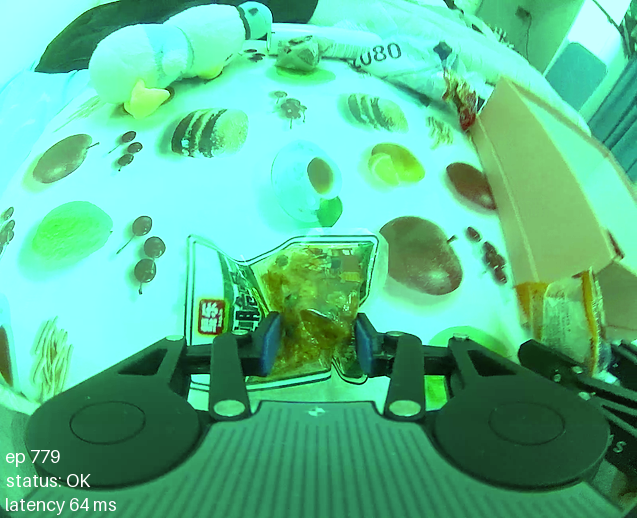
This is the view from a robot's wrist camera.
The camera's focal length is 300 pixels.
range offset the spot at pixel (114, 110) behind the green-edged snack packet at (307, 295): 143 mm
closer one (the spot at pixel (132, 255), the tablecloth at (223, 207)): the spot at pixel (132, 255)
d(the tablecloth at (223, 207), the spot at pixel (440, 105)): 409 mm
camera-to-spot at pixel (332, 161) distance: 300 mm
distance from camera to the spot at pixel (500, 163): 321 mm
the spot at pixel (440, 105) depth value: 437 mm
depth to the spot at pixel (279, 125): 319 mm
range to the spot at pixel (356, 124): 346 mm
